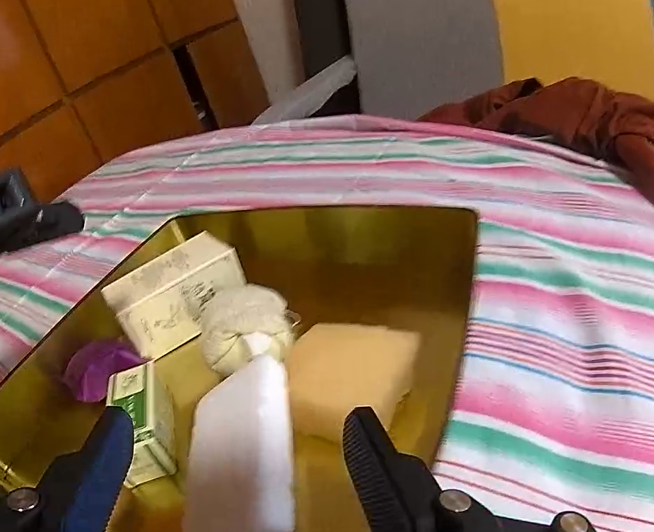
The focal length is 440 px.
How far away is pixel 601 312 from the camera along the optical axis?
0.804 ft

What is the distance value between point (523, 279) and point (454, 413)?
0.395 feet

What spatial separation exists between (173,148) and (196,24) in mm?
699

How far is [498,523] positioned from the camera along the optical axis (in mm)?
69

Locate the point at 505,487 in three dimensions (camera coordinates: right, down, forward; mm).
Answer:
(91, 101, 177)

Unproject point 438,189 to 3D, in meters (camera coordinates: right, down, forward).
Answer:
(0.110, -0.075, 0.412)

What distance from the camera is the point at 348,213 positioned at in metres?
0.32

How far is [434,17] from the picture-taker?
0.87 meters

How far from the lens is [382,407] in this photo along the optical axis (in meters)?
0.19

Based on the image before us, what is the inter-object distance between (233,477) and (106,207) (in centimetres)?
56.1

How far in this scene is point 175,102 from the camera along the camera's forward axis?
1.14 meters

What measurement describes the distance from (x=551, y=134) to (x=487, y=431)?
369mm

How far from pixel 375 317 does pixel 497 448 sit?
126 mm

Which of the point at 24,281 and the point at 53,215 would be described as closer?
the point at 53,215

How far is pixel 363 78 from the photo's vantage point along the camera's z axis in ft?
3.41

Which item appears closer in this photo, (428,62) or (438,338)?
(438,338)

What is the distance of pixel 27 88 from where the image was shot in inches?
29.05

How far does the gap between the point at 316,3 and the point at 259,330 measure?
1123mm

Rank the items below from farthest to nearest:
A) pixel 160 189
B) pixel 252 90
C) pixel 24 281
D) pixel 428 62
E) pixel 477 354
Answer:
pixel 252 90
pixel 428 62
pixel 160 189
pixel 24 281
pixel 477 354

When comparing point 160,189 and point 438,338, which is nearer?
point 438,338

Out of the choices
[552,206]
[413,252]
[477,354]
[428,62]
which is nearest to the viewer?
[477,354]

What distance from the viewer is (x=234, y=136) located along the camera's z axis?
27.54 inches

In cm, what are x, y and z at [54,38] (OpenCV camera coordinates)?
(-60.2, -55.9, 77.1)
